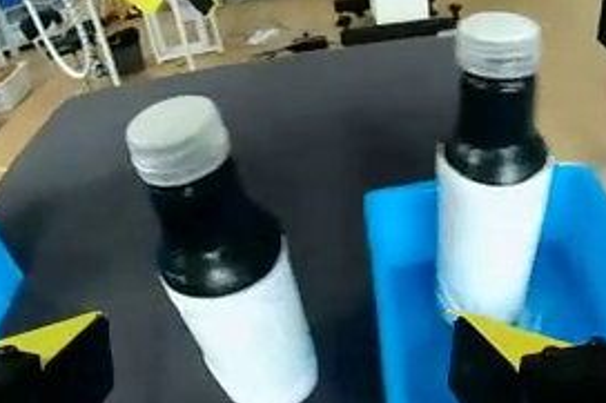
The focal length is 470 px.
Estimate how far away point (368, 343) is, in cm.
30.1
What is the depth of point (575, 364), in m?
0.068
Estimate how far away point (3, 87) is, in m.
2.795
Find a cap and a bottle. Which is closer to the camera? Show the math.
Cap: at (177, 139), depth ≈ 17.2 cm
Bottle: at (226, 272), depth ≈ 20.0 cm
Depths: 17.2 < 20.0
Answer: cap
